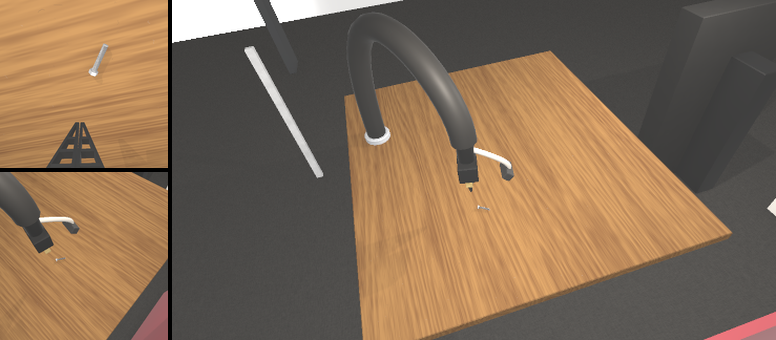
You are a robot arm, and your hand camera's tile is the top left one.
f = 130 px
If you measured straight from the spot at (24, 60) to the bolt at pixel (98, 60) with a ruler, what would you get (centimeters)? 8 cm
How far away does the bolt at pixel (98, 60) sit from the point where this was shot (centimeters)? 14 cm
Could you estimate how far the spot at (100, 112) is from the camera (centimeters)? 19 cm
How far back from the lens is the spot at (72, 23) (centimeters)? 12 cm
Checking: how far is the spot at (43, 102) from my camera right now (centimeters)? 18 cm
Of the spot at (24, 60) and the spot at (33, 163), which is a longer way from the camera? The spot at (33, 163)
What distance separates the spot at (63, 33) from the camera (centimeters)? 13 cm
